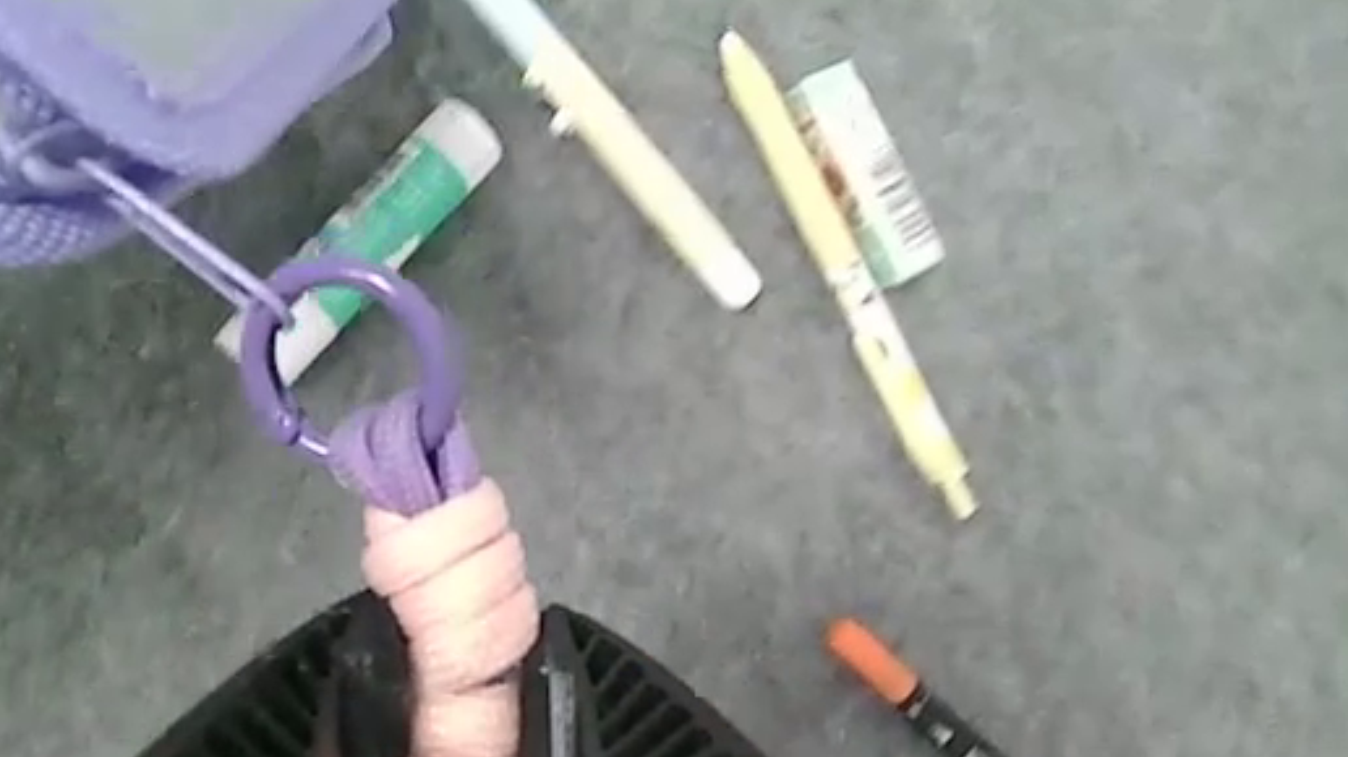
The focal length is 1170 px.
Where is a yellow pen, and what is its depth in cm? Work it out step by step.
Position in the image: (879, 343)
Edges: (727, 35), (965, 517)
Size in pixels = √((965 − 727)² + (517 − 35)²) = 538 px
Physical size ≈ 14.5 cm
Distance from the camera = focal length × physical size / size in pixels = 1170 × 14.5 / 538 = 31.5 cm
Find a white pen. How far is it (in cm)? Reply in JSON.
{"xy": [555, 69], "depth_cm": 29.7}
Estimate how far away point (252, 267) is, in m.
0.282
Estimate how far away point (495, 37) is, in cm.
30.2
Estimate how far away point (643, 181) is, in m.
0.299
